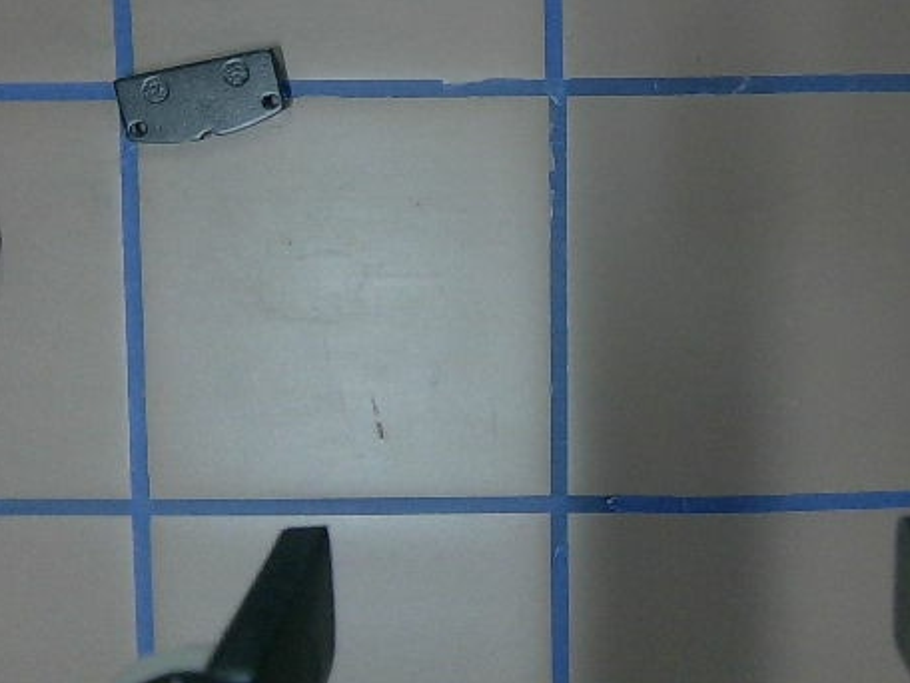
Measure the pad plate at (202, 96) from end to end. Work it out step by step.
Physical span ≈ 9.4 cm
Opposite edges: (119, 117), (287, 82)
Apparent span = √((287 − 119)² + (117 − 82)²) = 172 px
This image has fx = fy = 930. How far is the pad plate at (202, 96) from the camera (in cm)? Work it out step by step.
Distance = focal length × physical span / apparent span = 930 × 9.4 / 172 = 50.8 cm
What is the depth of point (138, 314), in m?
0.525
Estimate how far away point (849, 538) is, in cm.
53.6
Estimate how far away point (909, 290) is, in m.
0.525
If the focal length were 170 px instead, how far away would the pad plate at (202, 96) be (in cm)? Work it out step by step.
Distance = focal length × physical span / apparent span = 170 × 9.4 / 172 = 9.3 cm
